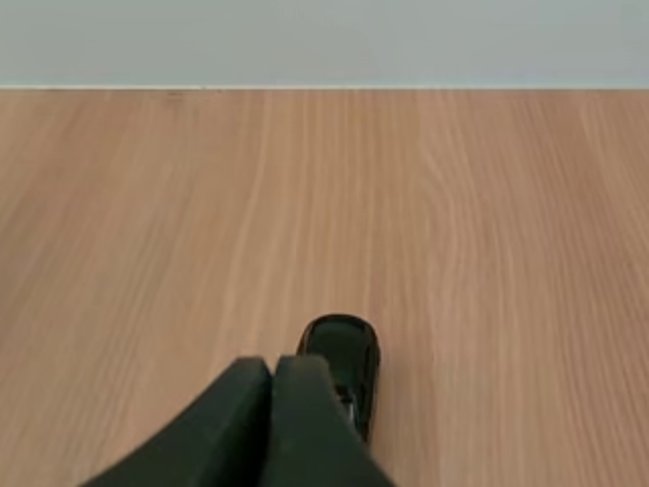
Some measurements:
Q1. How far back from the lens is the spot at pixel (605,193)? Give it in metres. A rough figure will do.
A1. 0.35 m

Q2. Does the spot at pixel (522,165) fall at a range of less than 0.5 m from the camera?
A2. yep

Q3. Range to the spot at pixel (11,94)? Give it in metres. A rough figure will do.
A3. 0.44 m

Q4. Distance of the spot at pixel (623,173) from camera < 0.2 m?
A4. nope

